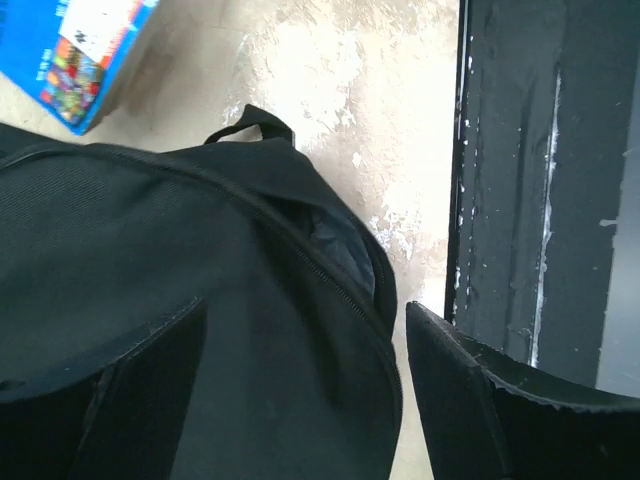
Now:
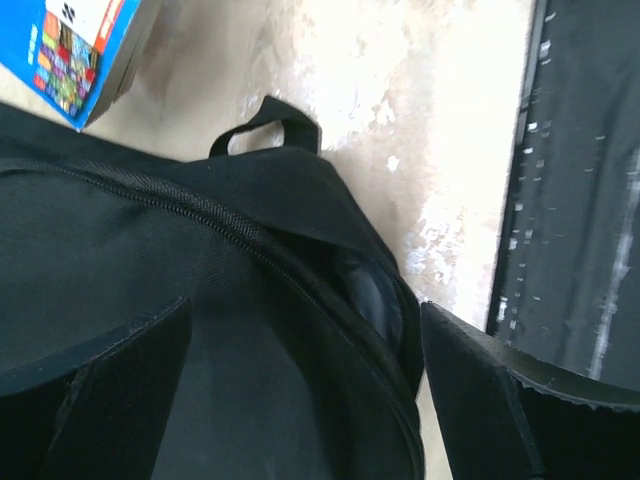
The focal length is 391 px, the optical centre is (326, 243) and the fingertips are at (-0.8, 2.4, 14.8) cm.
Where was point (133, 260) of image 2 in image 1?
[147, 229]
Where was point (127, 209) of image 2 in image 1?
[143, 183]
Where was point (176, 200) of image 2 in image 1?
[187, 174]
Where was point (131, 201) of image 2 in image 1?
[147, 176]
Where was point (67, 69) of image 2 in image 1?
[72, 84]
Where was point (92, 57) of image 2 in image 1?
[97, 72]
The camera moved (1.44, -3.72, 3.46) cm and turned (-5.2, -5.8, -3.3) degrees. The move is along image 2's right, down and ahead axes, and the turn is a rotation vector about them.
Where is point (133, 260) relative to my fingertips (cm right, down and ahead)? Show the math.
Match in image 1: (147, 229)
Lens distortion: small
Without the rotation = (147, 229) rotated by (5.2, 5.8, 3.3) degrees = (194, 186)
Parallax in y = 186 − 260 = -74 px
Pixels from centre = 186 − 243 = -57 px
Depth = (focal length × move down − pixels from centre × move ahead) ÷ parallax = (391 × (-3.72) − (-57) × 3.46) ÷ (-74) = (-1454.52 − (-197.22)) ÷ (-74) = -1257.3 ÷ (-74) = 17.0 cm
Right of the camera = (x − centre x) × depth ÷ focal length = (133 − 326) × 17.0 ÷ 391 = -8.4 cm
Down from the camera = (y − centre y) × depth ÷ focal length = (260 − 243) × 17.0 ÷ 391 = 0.7 cm
From the fingertips = (right, down, depth) − fingertips = (-8.4, 0.7, 17.0) − (-0.8, 2.4, 14.8) = (-7.6, -1.7, 2.2) cm
If I closed now, would that point be between the fingertips? no
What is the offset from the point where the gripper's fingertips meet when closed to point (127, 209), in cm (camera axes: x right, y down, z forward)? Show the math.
Match in image 1: (143, 183)
Lens distortion: small
Without the rotation = (143, 183) rotated by (5.2, 5.8, 3.3) degrees = (191, 140)
Parallax in y = 140 − 209 = -69 px
Pixels from centre = 140 − 243 = -103 px
Depth = (focal length × move down − pixels from centre × move ahead) ÷ parallax = (391 × (-3.72) − (-103) × 3.46) ÷ (-69) = (-1454.52 − (-356.38)) ÷ (-69) = -1098.14 ÷ (-69) = 15.9 cm
Right of the camera = (x − centre x) × depth ÷ focal length = (127 − 326) × 15.9 ÷ 391 = -8.1 cm
Down from the camera = (y − centre y) × depth ÷ focal length = (209 − 243) × 15.9 ÷ 391 = -1.4 cm
From the fingertips = (right, down, depth) − fingertips = (-8.1, -1.4, 15.9) − (-0.8, 2.4, 14.8) = (-7.3, -3.8, 1.1) cm
If I closed now, would that point be between the fingertips? no
